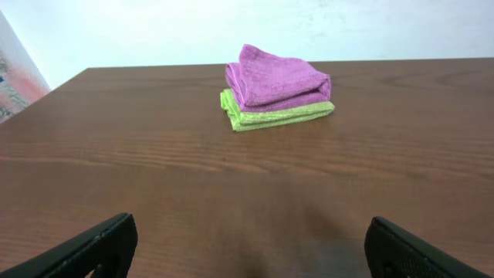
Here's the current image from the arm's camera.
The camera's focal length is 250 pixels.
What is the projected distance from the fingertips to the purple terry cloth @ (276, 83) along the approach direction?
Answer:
0.30m in the pointing direction.
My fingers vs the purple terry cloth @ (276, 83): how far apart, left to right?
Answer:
0.04m to the right or so.
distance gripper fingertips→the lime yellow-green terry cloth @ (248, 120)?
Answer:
0.28m away.
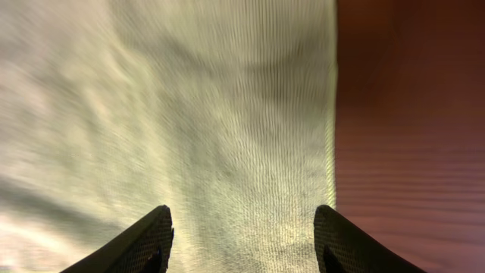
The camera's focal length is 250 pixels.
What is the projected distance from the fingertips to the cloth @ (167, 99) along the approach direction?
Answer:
0.08m in the pointing direction.
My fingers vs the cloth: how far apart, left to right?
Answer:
0.05m to the left or so.
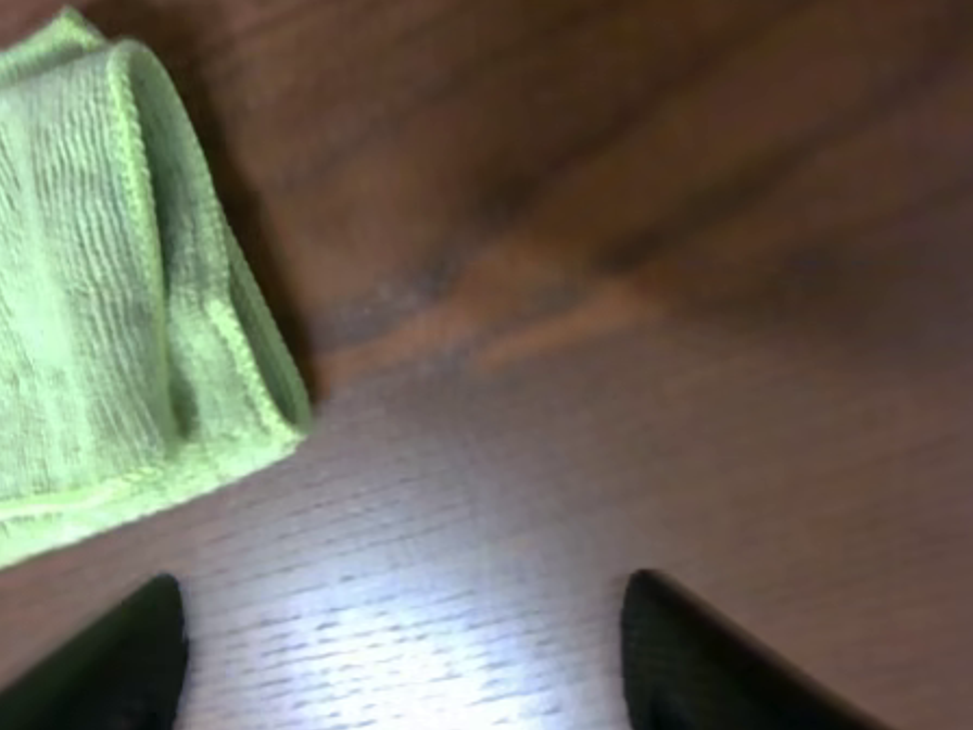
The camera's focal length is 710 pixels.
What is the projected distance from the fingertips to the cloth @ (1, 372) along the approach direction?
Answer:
0.07m in the pointing direction.
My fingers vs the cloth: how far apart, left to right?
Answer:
0.09m to the left or so.
